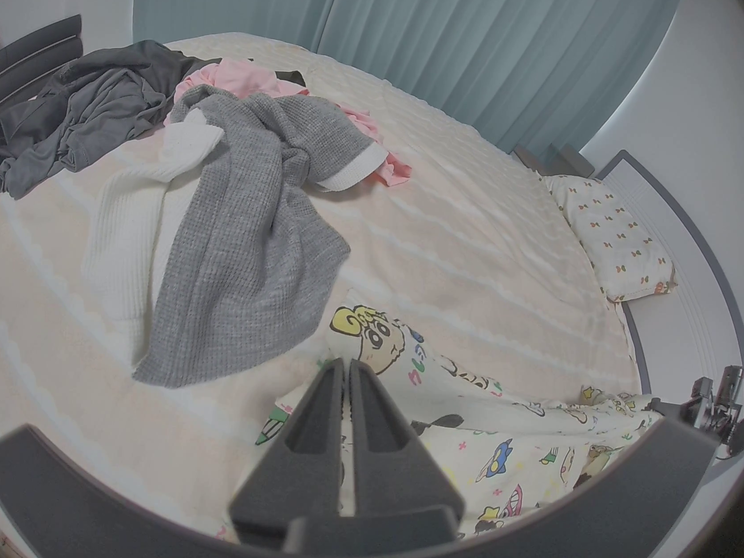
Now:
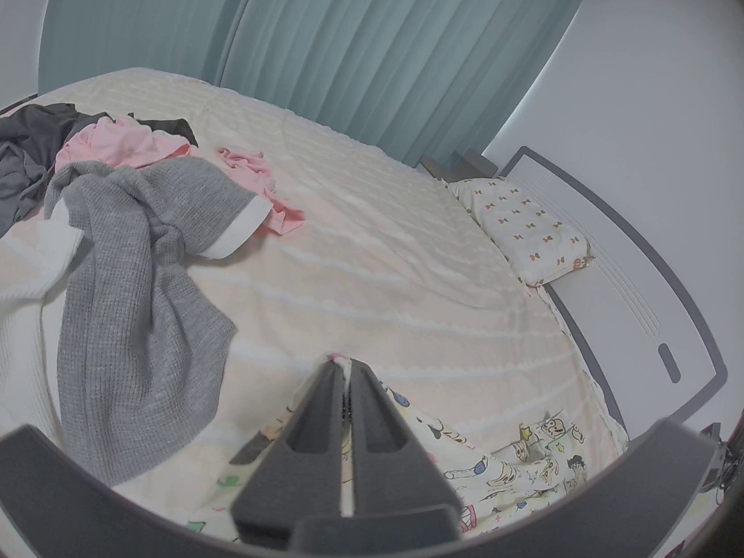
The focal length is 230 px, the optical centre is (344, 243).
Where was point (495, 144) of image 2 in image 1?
[594, 143]
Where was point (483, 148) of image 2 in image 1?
[581, 146]
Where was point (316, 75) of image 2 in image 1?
[413, 50]
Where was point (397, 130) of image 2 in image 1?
[493, 114]
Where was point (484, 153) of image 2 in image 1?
[581, 151]
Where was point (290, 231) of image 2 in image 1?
[397, 184]
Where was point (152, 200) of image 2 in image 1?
[285, 124]
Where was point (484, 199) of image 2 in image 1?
[578, 199]
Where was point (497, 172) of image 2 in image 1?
[594, 173]
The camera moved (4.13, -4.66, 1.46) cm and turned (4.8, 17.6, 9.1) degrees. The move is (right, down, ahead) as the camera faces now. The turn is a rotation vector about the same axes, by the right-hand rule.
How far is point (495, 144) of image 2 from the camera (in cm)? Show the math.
Same point in image 1: (594, 143)
Lens distortion: too large to triangulate
Depth ≈ 131.6 cm
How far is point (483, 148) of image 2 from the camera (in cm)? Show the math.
Same point in image 1: (581, 146)
Lens distortion: too large to triangulate
Depth ≈ 139.3 cm
